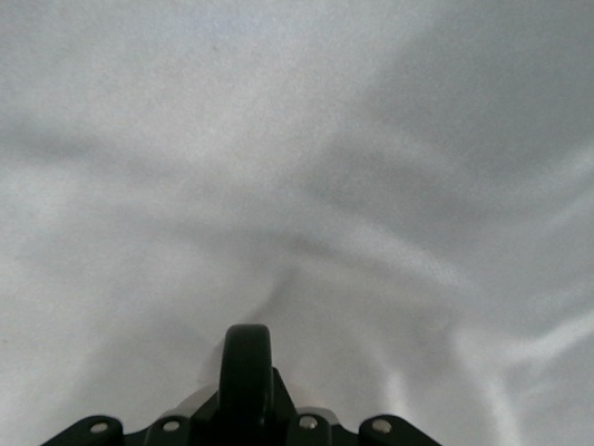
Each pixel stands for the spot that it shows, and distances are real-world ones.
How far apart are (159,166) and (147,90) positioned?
3.3cm

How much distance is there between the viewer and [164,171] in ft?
0.637

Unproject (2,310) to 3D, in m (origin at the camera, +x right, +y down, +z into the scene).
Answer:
(-0.145, 0.043, 0.205)

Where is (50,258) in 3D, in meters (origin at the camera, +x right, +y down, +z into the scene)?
(-0.117, 0.017, 0.201)

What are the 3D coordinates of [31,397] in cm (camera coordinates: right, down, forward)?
(-13.9, 9.1, 21.8)

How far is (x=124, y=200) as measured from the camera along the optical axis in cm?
19.6

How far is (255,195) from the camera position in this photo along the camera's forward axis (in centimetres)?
20.0

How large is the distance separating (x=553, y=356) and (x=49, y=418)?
0.272 metres

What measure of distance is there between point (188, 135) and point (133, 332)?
4.04 inches

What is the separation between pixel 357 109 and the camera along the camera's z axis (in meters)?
0.192

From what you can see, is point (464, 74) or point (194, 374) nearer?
point (464, 74)

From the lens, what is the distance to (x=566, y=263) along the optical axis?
0.715 feet

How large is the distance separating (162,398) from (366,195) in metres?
0.150

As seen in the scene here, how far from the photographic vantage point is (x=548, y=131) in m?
0.200

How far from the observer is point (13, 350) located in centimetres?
21.1

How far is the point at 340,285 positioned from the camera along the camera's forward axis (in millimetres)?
214

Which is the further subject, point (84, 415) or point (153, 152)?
point (84, 415)

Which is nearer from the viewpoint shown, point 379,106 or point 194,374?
point 379,106

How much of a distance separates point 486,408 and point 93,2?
0.913ft

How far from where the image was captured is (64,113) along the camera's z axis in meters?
0.185

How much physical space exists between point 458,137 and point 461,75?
27mm
